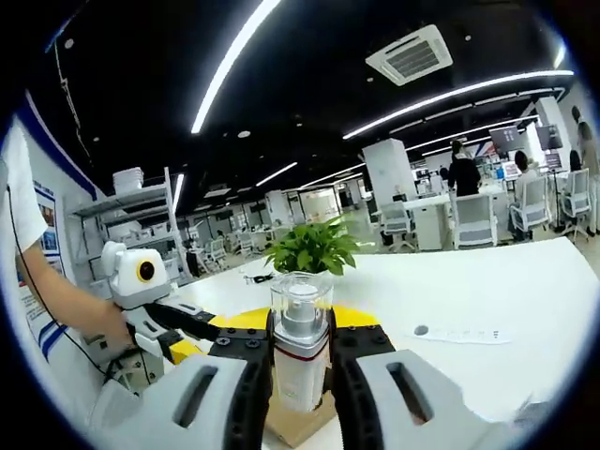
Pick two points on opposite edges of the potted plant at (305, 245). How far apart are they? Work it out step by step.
Physical size: about 33.9 cm
Opposite edges: (271, 245), (359, 245)
Size in the image = 359 - 271 = 88 px
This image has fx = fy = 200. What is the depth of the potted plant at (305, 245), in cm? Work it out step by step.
Depth = focal length * physical size / size in the image = 200 * 33.9 / 88 = 77.0 cm
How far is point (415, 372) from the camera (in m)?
0.043
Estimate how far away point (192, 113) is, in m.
2.043
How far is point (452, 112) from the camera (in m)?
3.309
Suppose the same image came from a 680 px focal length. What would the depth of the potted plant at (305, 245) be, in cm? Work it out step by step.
Depth = focal length * physical size / size in the image = 680 * 33.9 / 88 = 262.0 cm
